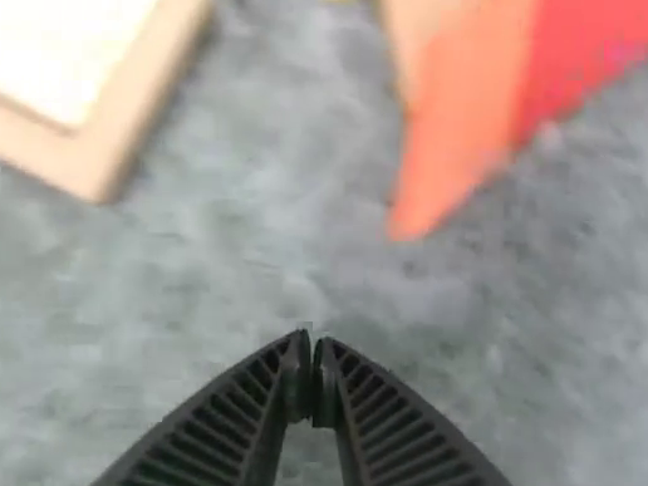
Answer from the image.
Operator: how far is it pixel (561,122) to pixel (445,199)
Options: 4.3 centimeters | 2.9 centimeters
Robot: 4.3 centimeters
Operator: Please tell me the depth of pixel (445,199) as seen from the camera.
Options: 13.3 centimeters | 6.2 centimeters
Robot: 13.3 centimeters
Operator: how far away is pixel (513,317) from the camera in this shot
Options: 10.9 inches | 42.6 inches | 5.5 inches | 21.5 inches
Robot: 5.5 inches
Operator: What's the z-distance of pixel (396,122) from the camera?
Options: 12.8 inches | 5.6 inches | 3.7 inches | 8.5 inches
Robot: 5.6 inches
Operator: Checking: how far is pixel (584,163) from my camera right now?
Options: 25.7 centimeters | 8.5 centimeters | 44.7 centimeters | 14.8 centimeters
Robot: 14.8 centimeters
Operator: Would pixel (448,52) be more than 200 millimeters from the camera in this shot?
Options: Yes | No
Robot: No
